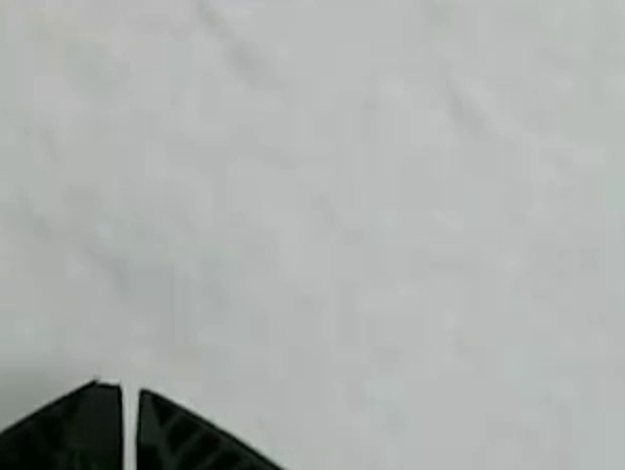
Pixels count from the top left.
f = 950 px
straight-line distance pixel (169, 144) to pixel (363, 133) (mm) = 30
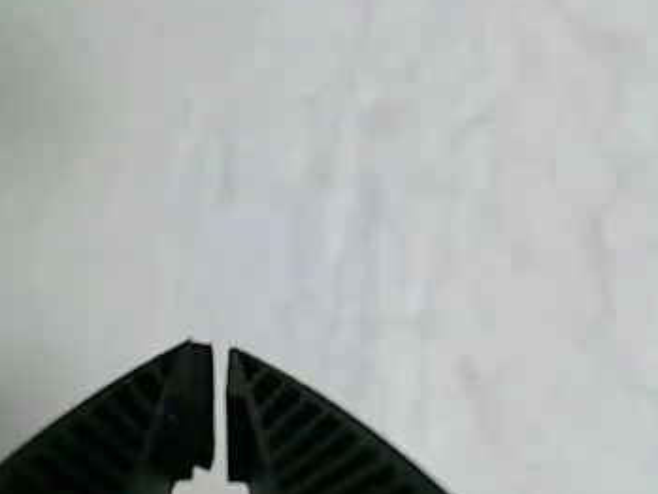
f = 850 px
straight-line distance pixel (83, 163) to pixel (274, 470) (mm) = 110
